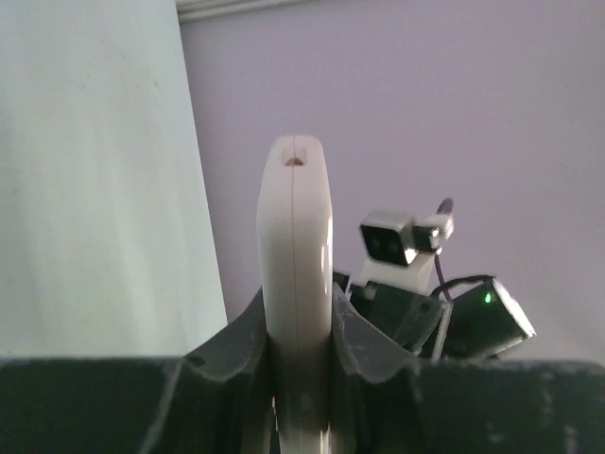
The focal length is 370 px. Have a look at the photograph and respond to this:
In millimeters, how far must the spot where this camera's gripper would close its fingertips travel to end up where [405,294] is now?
151

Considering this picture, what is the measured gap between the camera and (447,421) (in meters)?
0.034

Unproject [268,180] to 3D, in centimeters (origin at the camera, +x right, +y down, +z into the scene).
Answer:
(-0.9, -1.2, 9.2)

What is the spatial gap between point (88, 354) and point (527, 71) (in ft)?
2.936

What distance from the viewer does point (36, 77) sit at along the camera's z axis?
12.08 inches

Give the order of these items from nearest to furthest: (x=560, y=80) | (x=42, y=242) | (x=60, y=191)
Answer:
(x=42, y=242)
(x=60, y=191)
(x=560, y=80)

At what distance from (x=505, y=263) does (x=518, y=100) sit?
13.41 inches

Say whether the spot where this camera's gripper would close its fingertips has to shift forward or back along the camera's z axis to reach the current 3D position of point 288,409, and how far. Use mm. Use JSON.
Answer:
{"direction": "back", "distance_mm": 45}

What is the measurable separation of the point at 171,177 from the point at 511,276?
708mm

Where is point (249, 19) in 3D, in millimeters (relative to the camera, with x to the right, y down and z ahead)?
(-121, -450, 784)

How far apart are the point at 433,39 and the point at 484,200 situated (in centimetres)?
35.5

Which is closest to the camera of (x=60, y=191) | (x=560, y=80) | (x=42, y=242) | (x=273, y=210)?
(x=273, y=210)

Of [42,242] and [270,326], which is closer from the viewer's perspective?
[270,326]

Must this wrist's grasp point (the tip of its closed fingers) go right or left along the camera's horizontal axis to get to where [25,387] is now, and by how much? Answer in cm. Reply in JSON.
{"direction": "left", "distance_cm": 2.3}

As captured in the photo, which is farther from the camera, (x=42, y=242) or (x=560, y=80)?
(x=560, y=80)

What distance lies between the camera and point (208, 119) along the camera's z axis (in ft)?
2.621

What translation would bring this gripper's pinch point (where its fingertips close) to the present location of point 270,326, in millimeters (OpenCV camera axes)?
(-7, 7, -56)

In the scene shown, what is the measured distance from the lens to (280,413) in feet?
0.351

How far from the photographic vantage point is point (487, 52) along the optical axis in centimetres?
75.9

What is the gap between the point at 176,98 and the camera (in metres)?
0.642

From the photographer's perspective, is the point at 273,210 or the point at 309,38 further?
the point at 309,38

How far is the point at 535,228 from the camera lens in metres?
0.776

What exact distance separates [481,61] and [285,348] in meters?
0.851

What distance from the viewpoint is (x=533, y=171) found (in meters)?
0.767

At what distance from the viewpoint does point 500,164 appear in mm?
769

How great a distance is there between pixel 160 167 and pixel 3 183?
0.923 feet

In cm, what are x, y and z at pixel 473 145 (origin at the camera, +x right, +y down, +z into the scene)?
(35.1, -17.8, 77.1)
